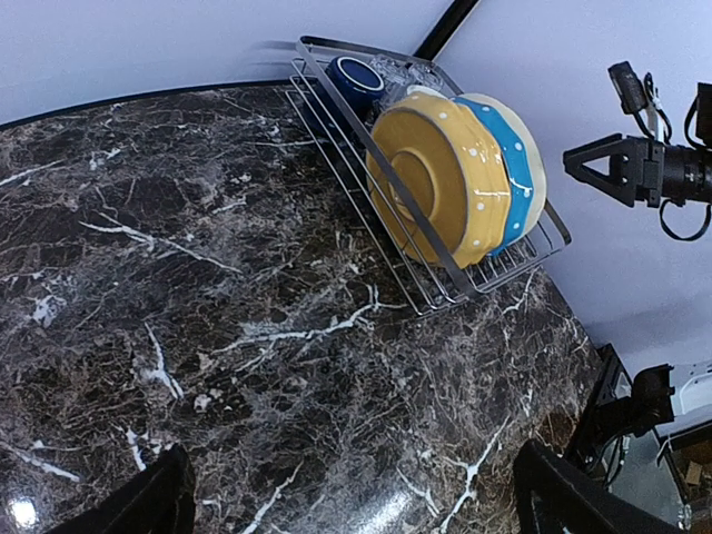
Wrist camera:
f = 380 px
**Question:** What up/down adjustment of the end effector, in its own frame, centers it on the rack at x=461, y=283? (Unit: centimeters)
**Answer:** It's 6.4 centimeters down.

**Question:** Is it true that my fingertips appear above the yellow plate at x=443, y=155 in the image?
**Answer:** No.

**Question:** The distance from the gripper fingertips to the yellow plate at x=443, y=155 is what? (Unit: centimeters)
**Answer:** 30.0 centimeters away.

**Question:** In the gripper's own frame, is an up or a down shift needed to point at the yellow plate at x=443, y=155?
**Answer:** Shift up.

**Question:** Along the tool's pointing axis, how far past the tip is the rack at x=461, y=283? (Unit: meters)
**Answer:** 0.244 meters or so.

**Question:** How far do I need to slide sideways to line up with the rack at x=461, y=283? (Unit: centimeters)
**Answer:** It comes to 10.1 centimeters to the right.

